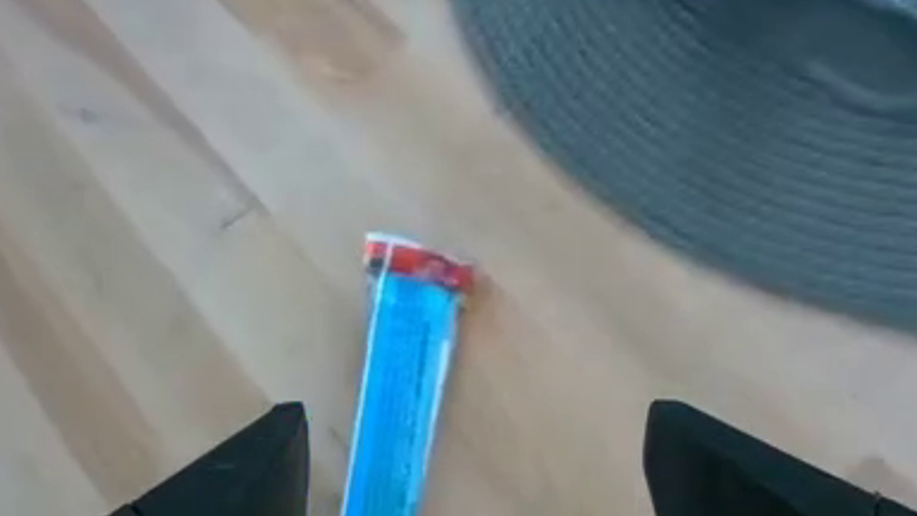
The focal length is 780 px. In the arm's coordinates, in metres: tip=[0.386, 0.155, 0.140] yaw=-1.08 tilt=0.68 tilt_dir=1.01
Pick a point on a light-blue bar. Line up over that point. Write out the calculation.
Light-blue bar: pixel (395, 445)
Going straight down, the gripper lands at: (630, 468)
Offset right in the picture ≈ -0.068 m
Offset up in the picture ≈ 0.007 m
Picture right, in the arm's axes = (cos(yaw), sin(yaw)) = (cos(-1.08), sin(-1.08)) = (0.471, -0.882)
Picture up, in the arm's axes = (-sin(yaw), cos(yaw)) = (0.882, 0.471)
Move = offset right * picture right + offset up * picture up = -0.068 * (0.471, -0.882) + 0.007 * (0.882, 0.471) = (-0.026, 0.063) m
Goal = tip + move = (0.386, 0.155) + (-0.026, 0.063) = (0.360, 0.218) m
Distance to move = sqrt((-0.026)^2 + 0.063^2) = 0.068 m
Lined up already (within 0.02 m)? 0.068 >= 0.02, so no
